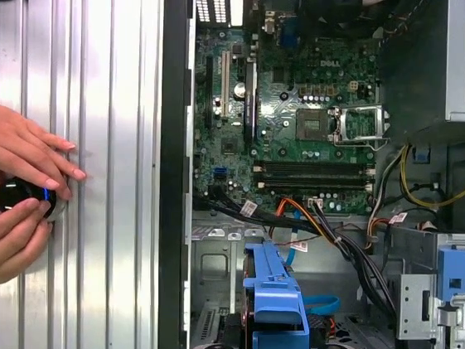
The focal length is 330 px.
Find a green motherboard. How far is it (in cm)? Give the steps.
Position in the image: (290, 152)
Opposite edges: (280, 197), (288, 48)
Apparent size = √((288 − 280)² + (197 − 48)²) = 149 px
Real size ≈ 20.0 cm
Distance = focal length × real size / apparent size = 330 × 20.0 / 149 = 44.3 cm
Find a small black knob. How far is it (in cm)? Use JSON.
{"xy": [16, 190], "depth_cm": 39.6}
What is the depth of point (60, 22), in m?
0.447
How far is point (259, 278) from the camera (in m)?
0.162
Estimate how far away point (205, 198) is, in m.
0.431
